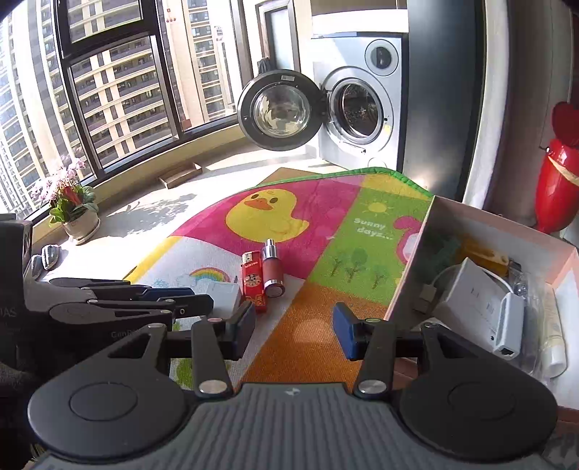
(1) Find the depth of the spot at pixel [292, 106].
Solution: About 145.8 centimetres from the camera.
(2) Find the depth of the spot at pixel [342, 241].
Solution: About 32.2 centimetres from the camera.
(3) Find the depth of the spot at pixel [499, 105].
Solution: About 68.8 centimetres from the camera.
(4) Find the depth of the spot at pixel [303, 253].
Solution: About 31.5 centimetres from the camera.
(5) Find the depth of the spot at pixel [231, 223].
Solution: About 36.5 centimetres from the camera.
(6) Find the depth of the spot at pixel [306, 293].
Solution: About 27.0 centimetres from the camera.
